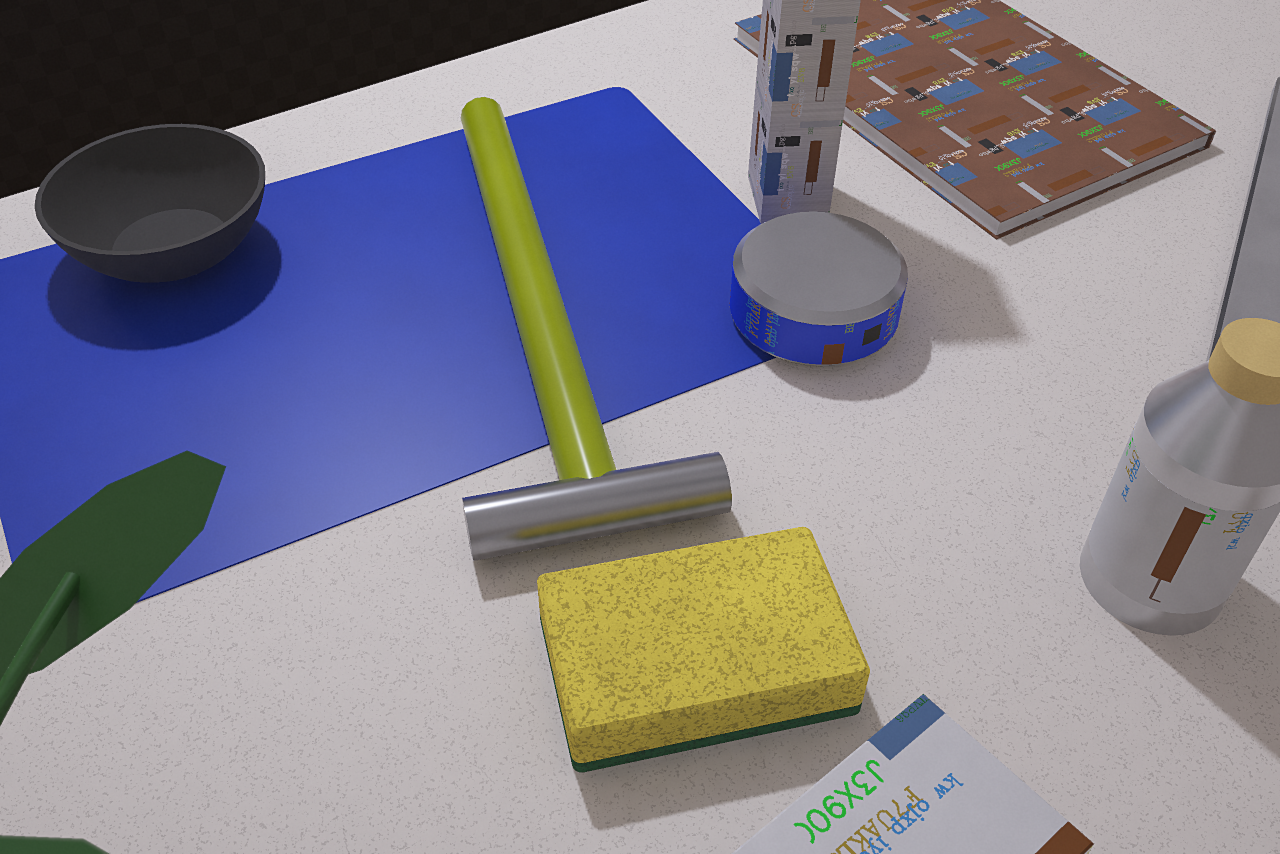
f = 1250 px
How much farther off is the bowl located at <153, 201> than the sponge located at <698, 647>?
Answer:
Roughly 218 millimetres farther from the camera.
Report the depth value at the hammer located at <564, 394>.
Answer:
Close to 555 millimetres.
Answer this for the image: the point at <167, 465> closer to the camera than the point at <753, 648>?
Answer:
Yes
Depth ordering question: the point at <1208, 687> in front of the point at <1141, 74> relative to the camera?
Answer:
Yes
For the point at <997, 27> and the point at <1117, 517>, whose distance to the camera is larger?
Answer:
The point at <997, 27> lies farther out.
